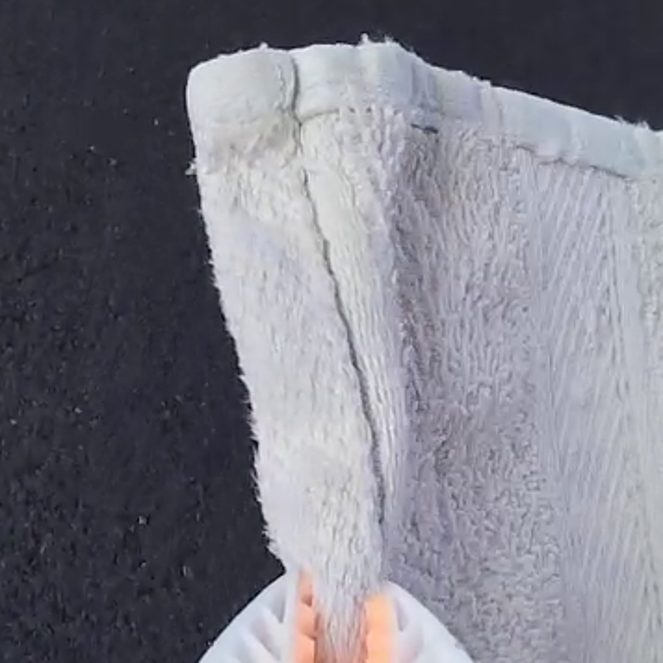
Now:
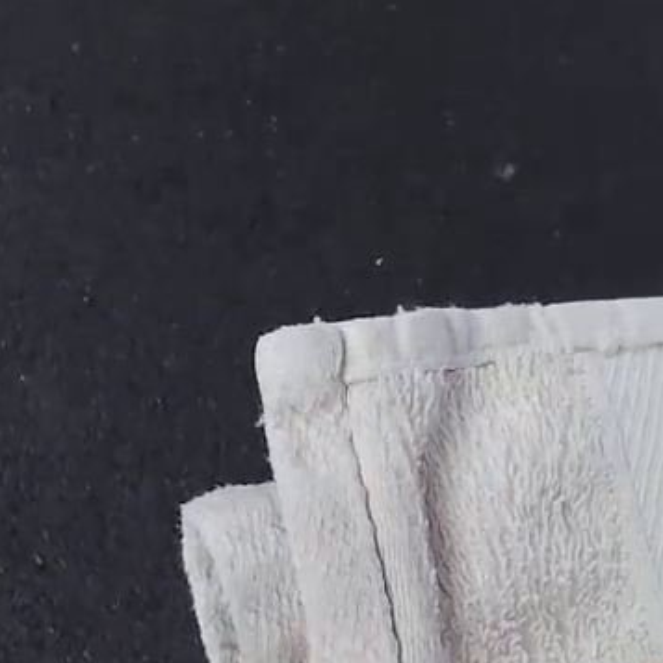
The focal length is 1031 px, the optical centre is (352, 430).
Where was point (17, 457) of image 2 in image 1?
out of view
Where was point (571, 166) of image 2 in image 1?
out of view
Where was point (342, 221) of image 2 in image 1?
out of view
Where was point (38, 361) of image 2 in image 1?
out of view
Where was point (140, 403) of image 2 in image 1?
out of view
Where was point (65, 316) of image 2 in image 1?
out of view
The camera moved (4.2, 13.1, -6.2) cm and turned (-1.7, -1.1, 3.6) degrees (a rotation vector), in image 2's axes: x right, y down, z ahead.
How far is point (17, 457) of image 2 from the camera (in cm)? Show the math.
In image 1: out of view, so can't triangulate
Depth by eye ≈ 18.2 cm
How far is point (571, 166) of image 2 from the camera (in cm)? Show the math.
In image 1: out of view, so can't triangulate
Depth by eye ≈ 21.3 cm
